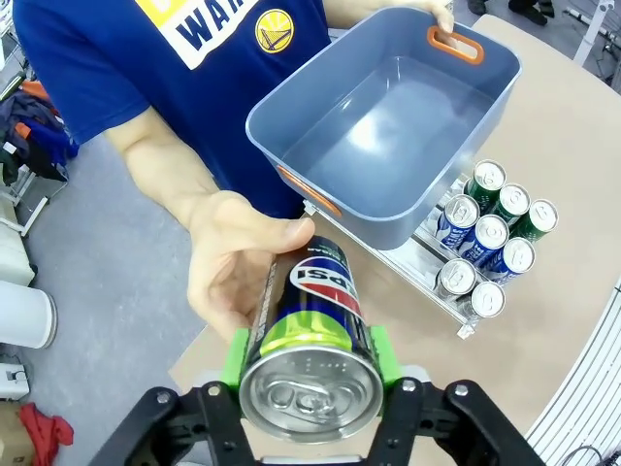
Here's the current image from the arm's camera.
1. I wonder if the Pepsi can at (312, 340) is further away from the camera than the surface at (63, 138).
no
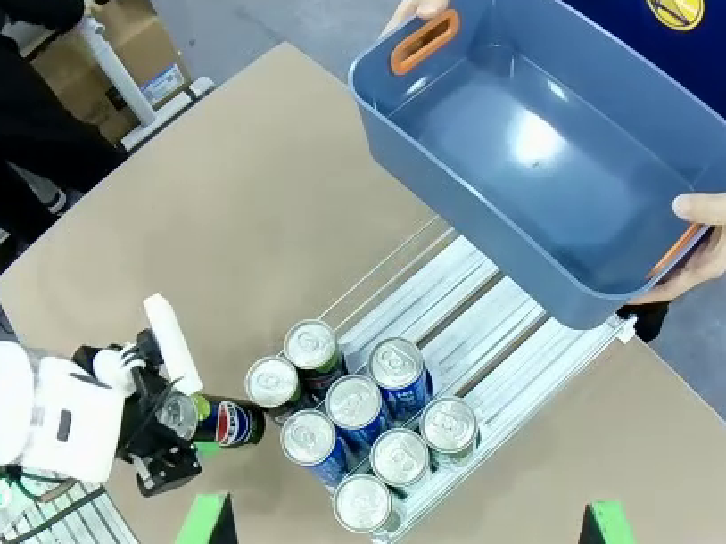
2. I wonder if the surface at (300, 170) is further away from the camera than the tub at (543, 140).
yes
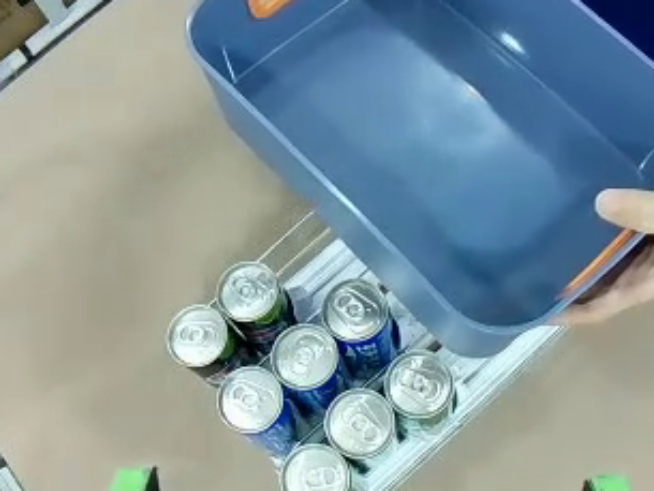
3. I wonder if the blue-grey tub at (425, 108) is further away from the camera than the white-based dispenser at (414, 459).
no
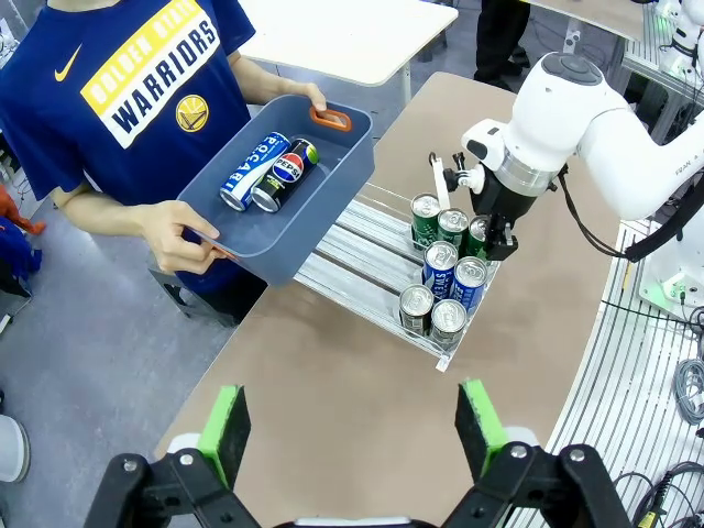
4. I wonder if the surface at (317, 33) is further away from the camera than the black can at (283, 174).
yes
